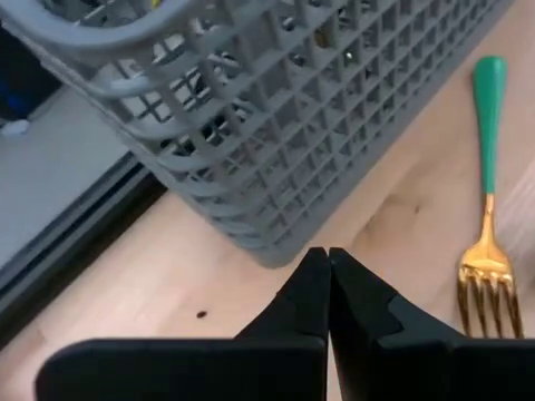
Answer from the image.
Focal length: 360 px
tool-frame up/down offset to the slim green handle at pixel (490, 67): 0.059 m up.
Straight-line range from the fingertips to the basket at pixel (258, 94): 0.058 m.
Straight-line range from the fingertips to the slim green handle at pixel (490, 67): 0.179 m.
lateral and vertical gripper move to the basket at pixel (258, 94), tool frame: 0.023 m left; 0.049 m up.
